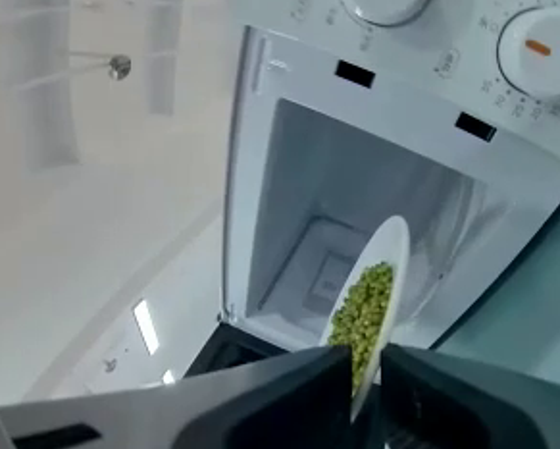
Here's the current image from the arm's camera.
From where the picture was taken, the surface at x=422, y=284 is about 26.5cm away.
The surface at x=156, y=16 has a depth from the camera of 265.4cm.
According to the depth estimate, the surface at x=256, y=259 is 31.3cm from the camera.
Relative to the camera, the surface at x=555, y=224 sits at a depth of 15.4cm.
